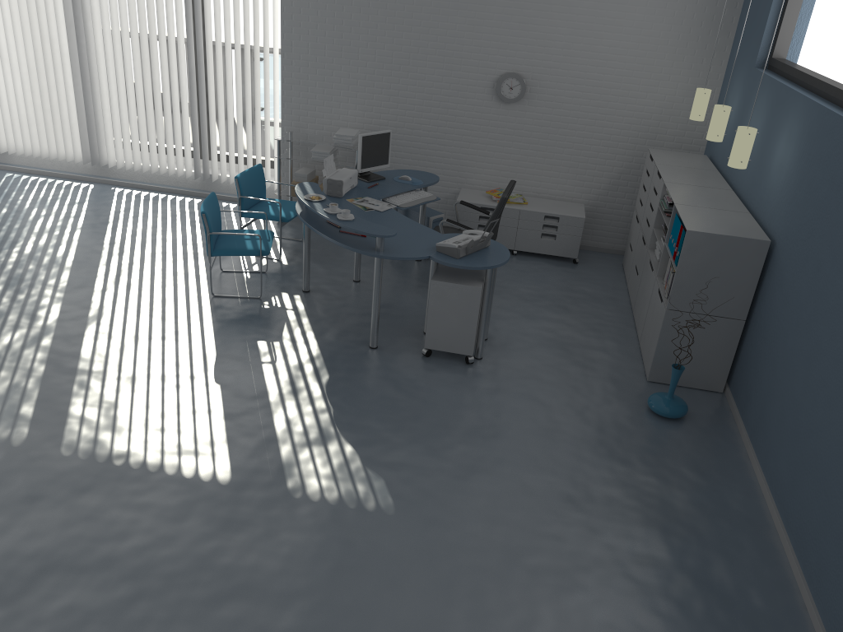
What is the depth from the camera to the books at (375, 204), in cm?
581.8
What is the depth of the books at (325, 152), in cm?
726.3
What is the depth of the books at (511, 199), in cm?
713.5
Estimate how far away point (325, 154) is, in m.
7.268
